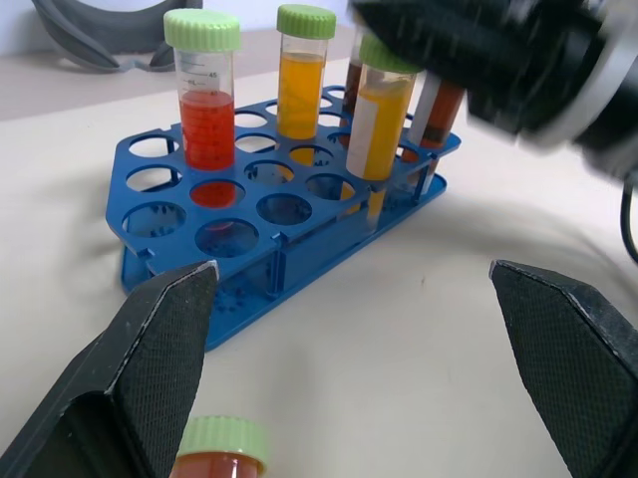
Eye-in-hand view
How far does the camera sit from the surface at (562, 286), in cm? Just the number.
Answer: 7.5
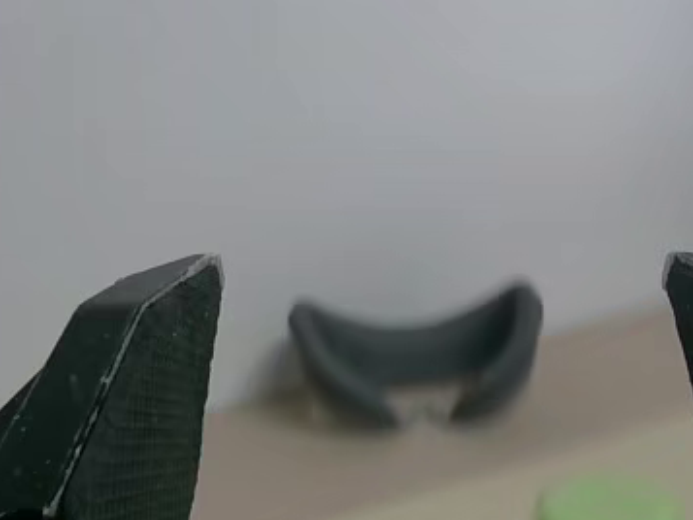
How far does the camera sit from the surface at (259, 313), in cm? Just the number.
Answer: 59.6
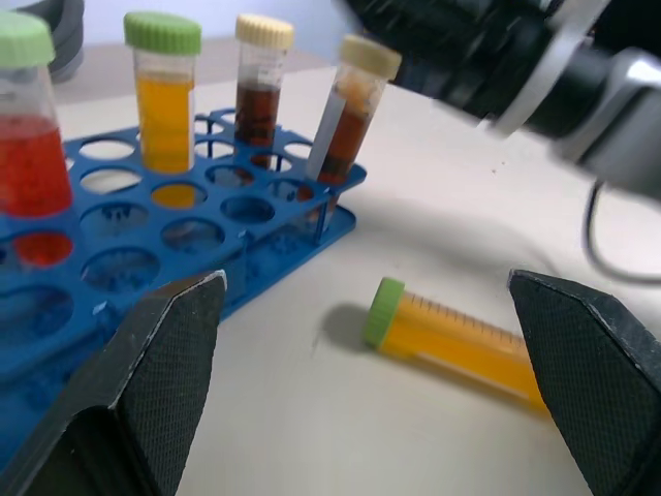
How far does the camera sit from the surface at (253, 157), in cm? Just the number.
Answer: 26.9
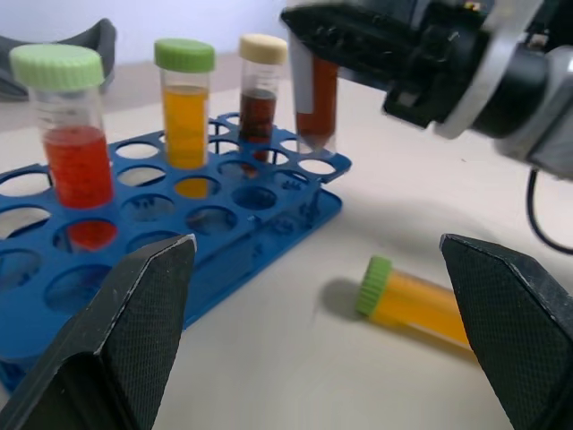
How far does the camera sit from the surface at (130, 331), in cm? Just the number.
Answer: 6.3
